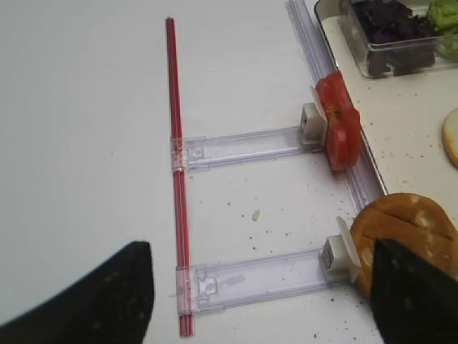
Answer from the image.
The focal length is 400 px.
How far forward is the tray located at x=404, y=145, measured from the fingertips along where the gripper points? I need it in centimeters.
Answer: Looks like 28.3 centimeters.
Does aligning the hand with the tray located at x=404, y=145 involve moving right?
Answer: yes
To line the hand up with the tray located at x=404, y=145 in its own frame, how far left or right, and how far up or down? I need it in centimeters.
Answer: It's 14.8 centimeters right and 4.9 centimeters down.
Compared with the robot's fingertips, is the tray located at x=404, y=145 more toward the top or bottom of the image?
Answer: The tray located at x=404, y=145 is closer to the top edge than the robot's fingertips.
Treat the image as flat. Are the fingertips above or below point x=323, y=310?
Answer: The fingertips appear above point x=323, y=310 in the image.
